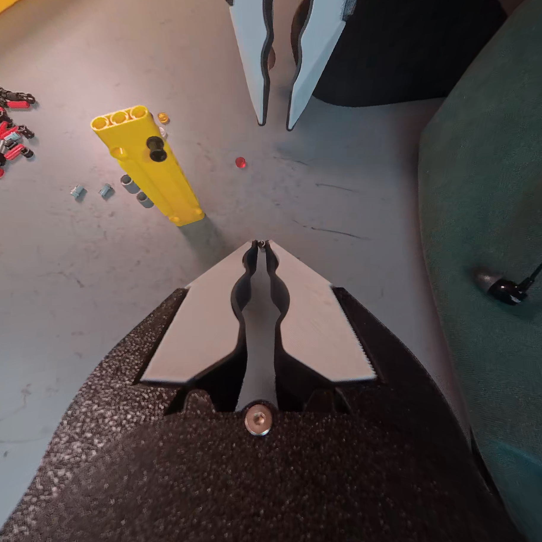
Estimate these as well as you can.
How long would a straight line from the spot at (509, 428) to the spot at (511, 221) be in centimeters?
10.3 centimetres

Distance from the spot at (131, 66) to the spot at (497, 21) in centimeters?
31.8 centimetres

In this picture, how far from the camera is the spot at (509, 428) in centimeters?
12.0 centimetres

